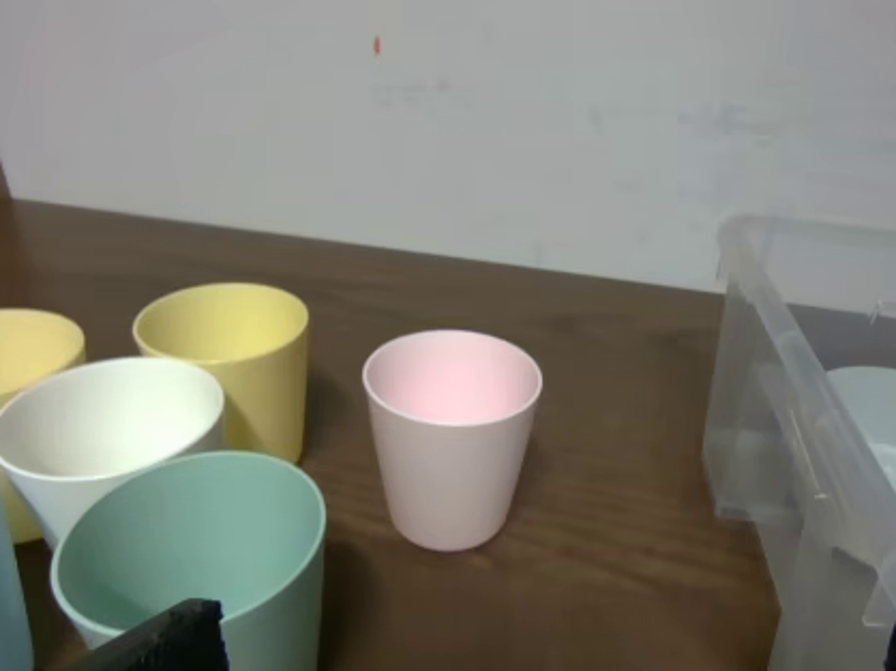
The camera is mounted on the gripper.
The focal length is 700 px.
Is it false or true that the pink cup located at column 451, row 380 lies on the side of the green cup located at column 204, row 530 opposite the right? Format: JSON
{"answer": "false"}
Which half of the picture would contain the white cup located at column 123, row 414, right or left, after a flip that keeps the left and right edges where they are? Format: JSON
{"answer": "left"}
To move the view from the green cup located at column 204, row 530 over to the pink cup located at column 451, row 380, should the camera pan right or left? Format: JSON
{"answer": "right"}
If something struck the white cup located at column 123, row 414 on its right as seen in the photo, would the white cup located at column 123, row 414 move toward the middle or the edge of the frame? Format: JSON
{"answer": "the edge"}
